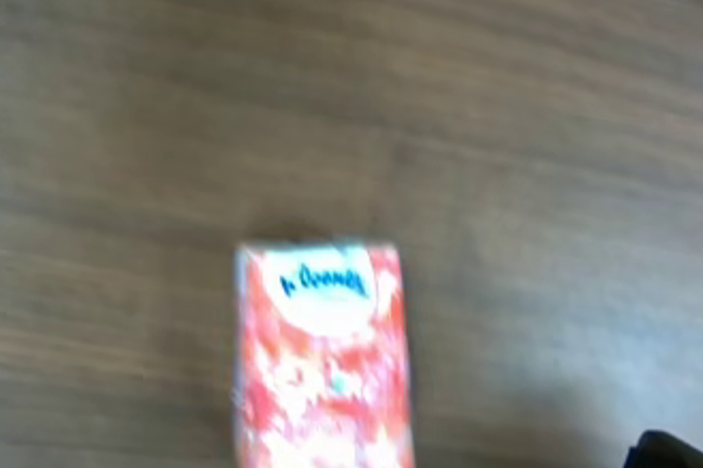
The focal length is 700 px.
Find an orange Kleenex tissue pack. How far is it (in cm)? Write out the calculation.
Position in the image: (325, 419)
Edges: (237, 372), (410, 364)
Size in the image = sqrt((410 - 237)**2 + (372 - 364)**2) = 173 px
Actual size ~ 5.3 cm
Depth = focal length * actual size / size in the image = 700 * 5.3 / 173 = 21.4 cm
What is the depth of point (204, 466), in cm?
23.1
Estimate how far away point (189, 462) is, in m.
0.230
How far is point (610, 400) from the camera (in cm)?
26.8
